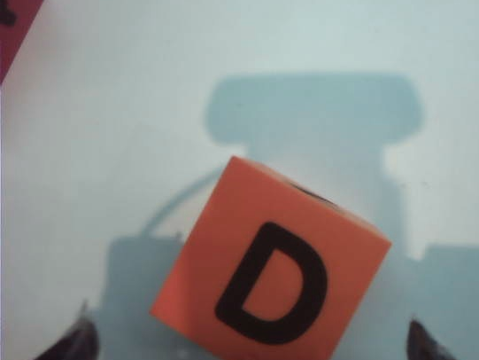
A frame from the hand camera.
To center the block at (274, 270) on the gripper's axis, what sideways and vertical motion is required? Pointing the fingers straight at the block at (274, 270) calls for a shift of 0.2 inches to the right and 0.0 inches up.
